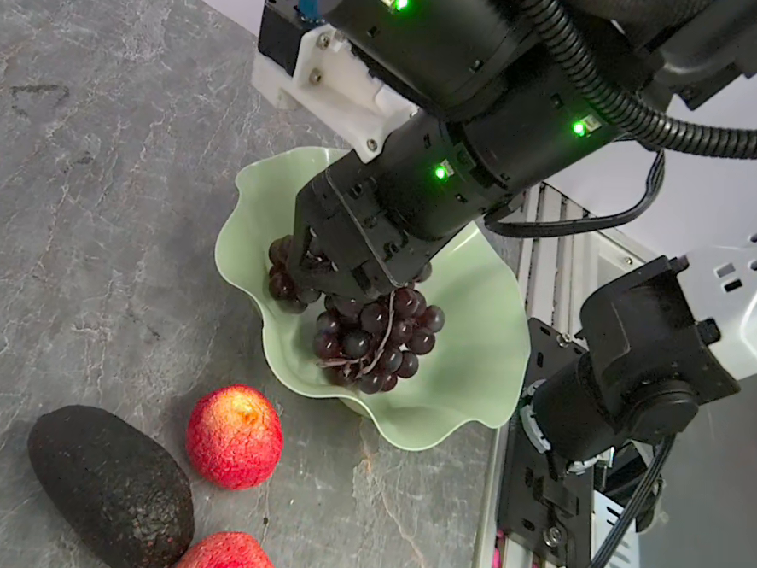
The real-world length of the dark avocado at (112, 480) comes to approximately 89 millimeters.
The Euclidean distance from the pale-green fruit bowl at (465, 388) to the dark avocado at (112, 480) measures 230 millimeters.
